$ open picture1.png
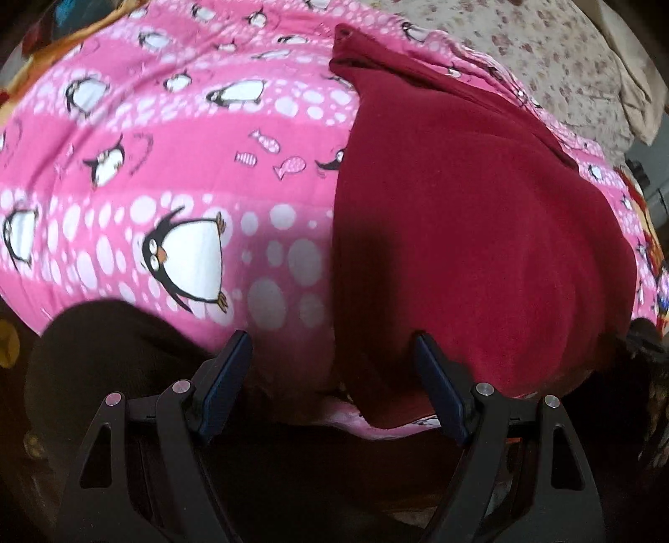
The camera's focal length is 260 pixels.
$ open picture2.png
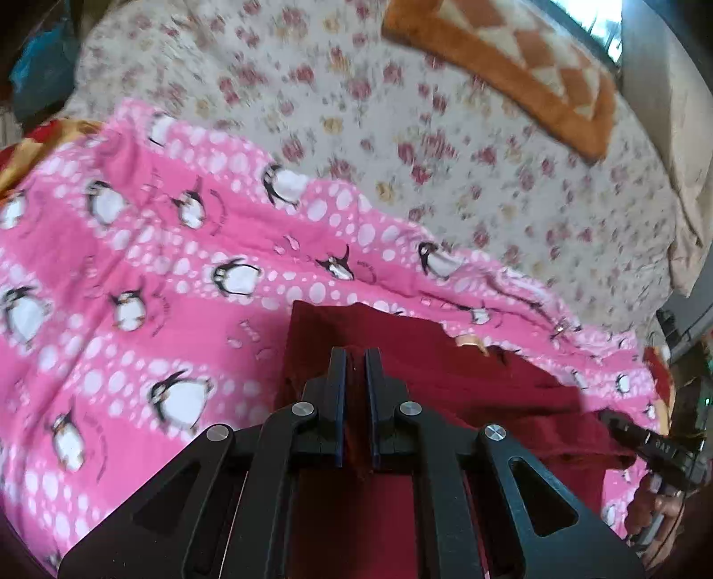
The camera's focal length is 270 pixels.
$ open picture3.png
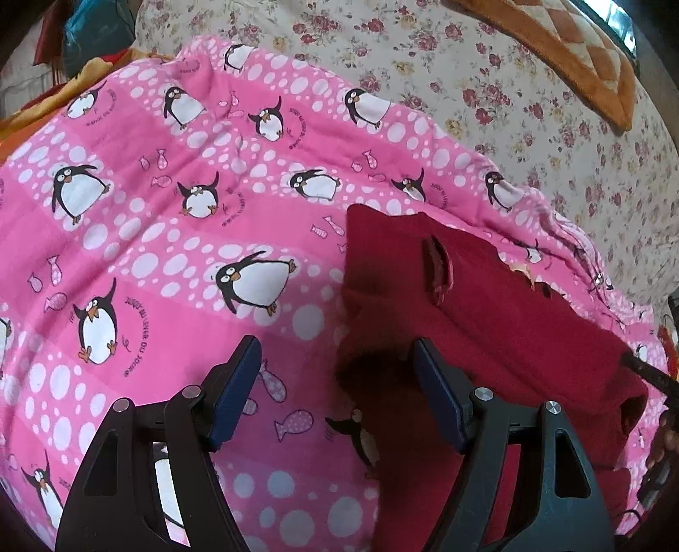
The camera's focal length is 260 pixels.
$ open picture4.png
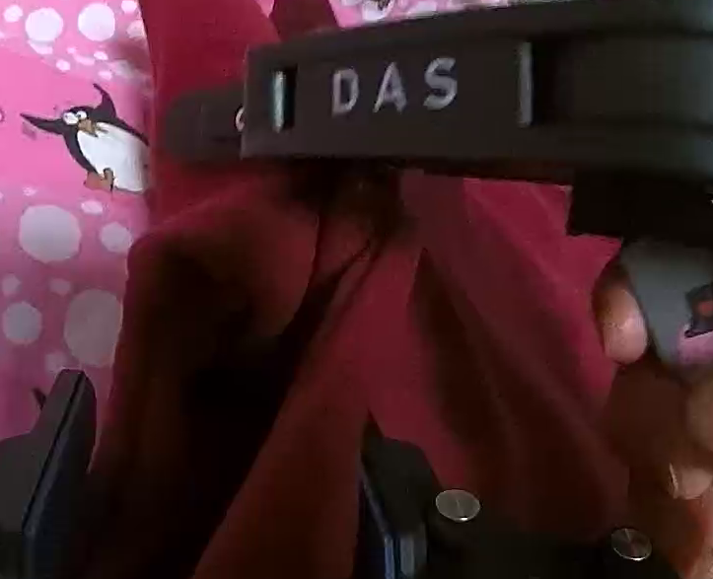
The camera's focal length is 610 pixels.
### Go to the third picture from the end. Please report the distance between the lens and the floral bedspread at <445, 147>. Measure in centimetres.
About 28.2 centimeters.

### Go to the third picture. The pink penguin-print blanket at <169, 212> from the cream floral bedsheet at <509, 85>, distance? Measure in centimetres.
About 42.5 centimeters.

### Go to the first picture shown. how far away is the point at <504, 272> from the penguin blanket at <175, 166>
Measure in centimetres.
About 20.7 centimeters.

